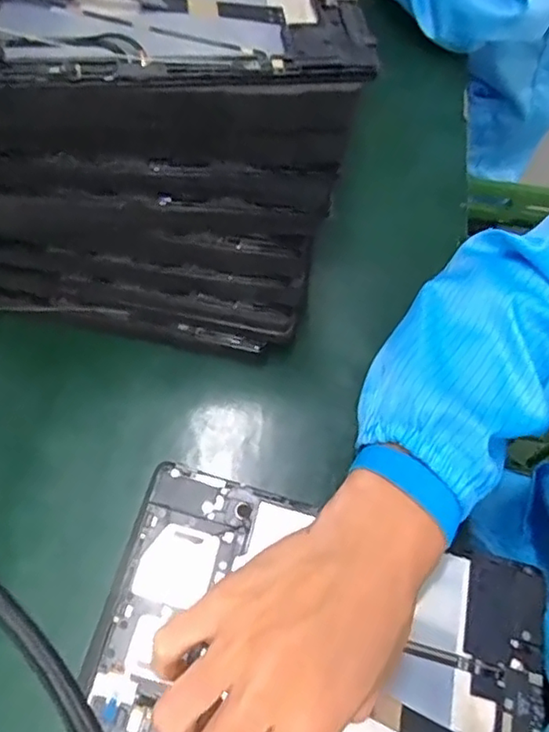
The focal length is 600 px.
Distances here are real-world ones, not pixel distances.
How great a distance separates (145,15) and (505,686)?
0.403 metres

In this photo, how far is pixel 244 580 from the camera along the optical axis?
300mm

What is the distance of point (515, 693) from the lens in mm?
348

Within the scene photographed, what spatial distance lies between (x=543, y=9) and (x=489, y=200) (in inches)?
16.00

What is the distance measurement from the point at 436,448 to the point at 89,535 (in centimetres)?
23.2

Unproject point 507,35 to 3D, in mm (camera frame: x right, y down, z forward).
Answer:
(221, -316, 560)

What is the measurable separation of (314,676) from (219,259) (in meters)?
0.233

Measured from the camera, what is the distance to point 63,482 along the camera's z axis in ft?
1.340

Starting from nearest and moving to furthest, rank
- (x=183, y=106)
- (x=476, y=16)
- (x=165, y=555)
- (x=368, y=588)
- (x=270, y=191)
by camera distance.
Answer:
(x=183, y=106) < (x=368, y=588) < (x=270, y=191) < (x=165, y=555) < (x=476, y=16)

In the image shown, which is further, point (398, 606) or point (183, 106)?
point (398, 606)

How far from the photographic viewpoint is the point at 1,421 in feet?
1.340

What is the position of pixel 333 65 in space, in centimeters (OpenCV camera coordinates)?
(2.8, -14.2, 27.4)

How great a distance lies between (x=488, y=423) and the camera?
32.1 cm

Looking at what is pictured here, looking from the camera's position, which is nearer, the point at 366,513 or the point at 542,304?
the point at 366,513

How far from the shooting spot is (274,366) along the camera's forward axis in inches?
17.67

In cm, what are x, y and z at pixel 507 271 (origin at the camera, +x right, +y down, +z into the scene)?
(14.8, -6.2, 38.7)

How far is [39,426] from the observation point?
0.414 m

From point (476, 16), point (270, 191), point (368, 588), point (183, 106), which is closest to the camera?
point (183, 106)

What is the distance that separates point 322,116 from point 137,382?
0.792 ft

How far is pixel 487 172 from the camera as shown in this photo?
0.921 m

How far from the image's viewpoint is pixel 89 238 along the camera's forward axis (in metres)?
0.365

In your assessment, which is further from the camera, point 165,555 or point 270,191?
point 165,555

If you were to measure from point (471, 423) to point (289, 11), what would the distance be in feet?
0.762
